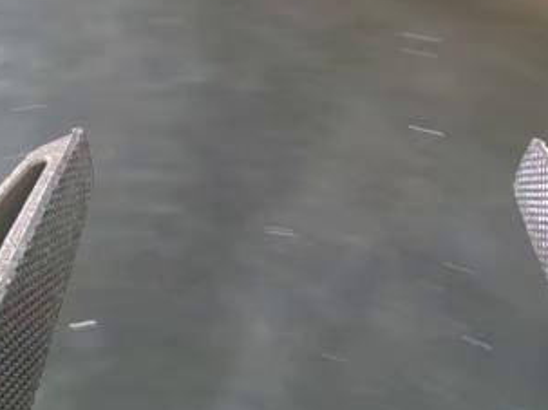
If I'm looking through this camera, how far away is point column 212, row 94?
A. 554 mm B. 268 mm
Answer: B. 268 mm
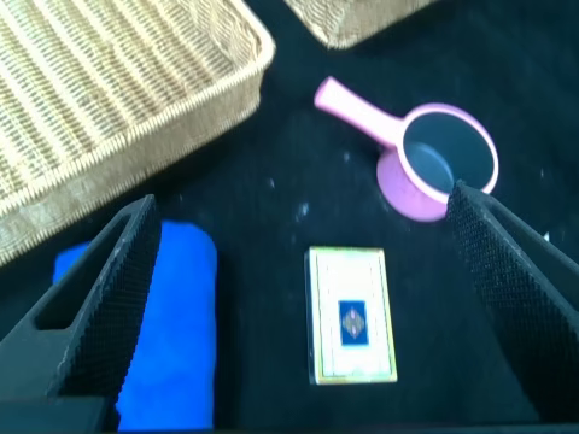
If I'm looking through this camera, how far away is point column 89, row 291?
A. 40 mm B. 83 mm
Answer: B. 83 mm
